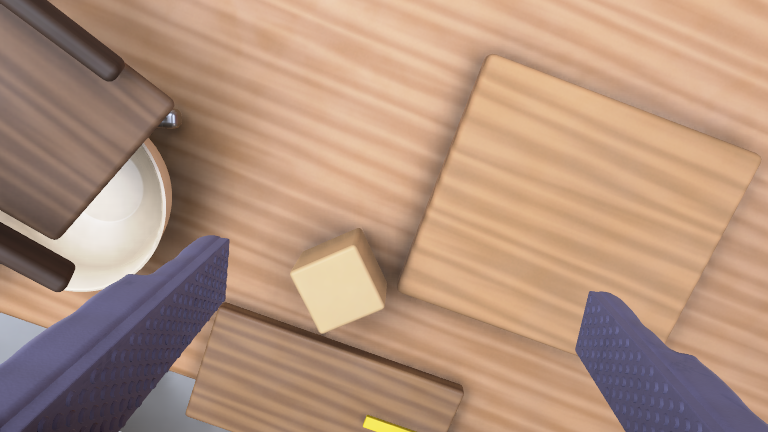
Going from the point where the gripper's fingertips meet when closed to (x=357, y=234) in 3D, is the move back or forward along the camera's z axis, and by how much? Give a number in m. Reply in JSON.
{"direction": "forward", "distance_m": 0.198}

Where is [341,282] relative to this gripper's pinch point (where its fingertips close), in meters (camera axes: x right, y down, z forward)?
(-0.036, 0.016, 0.176)

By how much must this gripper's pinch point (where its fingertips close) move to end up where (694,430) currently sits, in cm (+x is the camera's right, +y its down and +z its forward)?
(6.2, 1.9, -7.9)

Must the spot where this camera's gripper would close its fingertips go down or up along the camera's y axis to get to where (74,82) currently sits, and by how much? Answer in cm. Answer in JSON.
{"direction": "up", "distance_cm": 9.6}

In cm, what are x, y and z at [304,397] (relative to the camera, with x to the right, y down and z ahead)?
(-6.2, 14.1, 44.4)

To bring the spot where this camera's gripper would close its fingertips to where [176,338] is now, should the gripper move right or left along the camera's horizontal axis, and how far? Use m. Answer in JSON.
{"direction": "left", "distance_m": 0.066}

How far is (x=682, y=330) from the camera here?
434mm

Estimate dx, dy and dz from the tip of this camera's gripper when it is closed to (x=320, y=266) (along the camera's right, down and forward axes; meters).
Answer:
(-0.050, 0.005, 0.174)

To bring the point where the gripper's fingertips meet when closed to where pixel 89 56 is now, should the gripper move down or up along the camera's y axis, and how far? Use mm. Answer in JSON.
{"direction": "up", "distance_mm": 103}

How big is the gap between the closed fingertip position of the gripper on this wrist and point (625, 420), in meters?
0.081

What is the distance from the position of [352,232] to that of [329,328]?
0.071 metres

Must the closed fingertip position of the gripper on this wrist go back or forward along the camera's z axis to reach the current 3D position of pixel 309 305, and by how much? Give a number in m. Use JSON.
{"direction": "forward", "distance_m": 0.181}

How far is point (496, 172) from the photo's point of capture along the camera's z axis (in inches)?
15.39

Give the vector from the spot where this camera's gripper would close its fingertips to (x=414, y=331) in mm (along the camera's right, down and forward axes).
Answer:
(16, 61, 236)

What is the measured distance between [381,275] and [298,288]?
0.219ft

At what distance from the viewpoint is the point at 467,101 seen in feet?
1.313

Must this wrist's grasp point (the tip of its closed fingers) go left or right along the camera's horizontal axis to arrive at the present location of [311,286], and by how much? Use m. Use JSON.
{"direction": "left", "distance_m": 0.056}

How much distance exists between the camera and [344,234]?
0.420m

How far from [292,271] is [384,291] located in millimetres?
68

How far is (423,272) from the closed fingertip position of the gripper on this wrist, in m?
0.205
